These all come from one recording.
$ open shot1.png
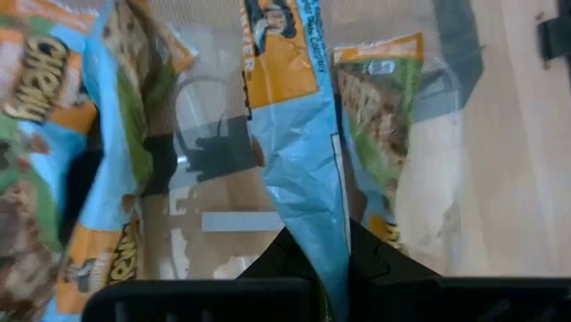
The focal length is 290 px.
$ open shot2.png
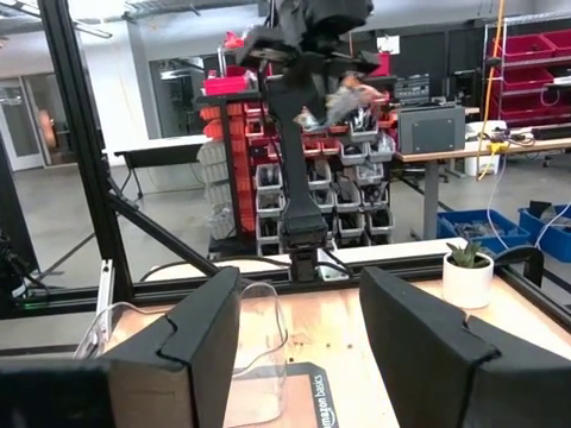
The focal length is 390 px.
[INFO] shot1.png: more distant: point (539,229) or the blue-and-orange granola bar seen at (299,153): point (539,229)
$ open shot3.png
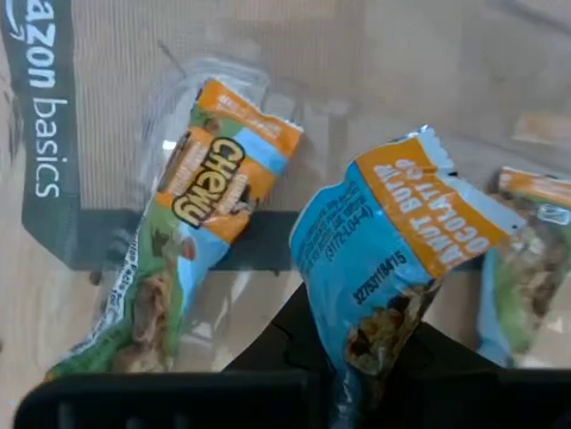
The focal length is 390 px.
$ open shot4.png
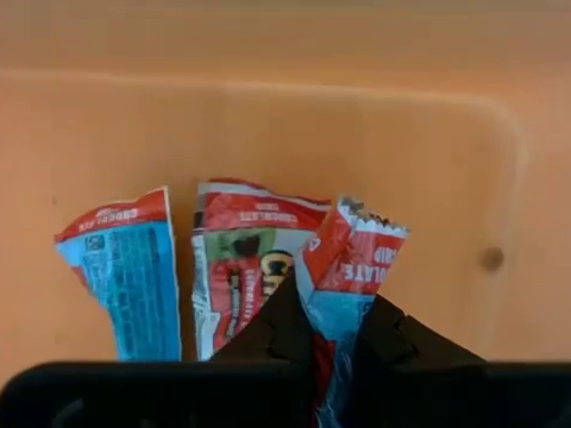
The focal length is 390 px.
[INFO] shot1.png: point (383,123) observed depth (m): 0.129
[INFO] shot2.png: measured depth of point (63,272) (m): 2.810
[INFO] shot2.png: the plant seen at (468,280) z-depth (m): 0.638
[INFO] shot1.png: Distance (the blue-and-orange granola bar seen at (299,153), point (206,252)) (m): 0.094
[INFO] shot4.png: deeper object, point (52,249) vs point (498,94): point (52,249)
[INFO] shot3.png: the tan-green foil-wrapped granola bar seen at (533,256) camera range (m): 0.156
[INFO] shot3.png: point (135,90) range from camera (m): 0.150
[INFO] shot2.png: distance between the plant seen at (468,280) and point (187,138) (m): 4.242
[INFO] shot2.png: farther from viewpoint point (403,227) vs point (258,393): point (403,227)
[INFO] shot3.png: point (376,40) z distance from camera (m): 0.157
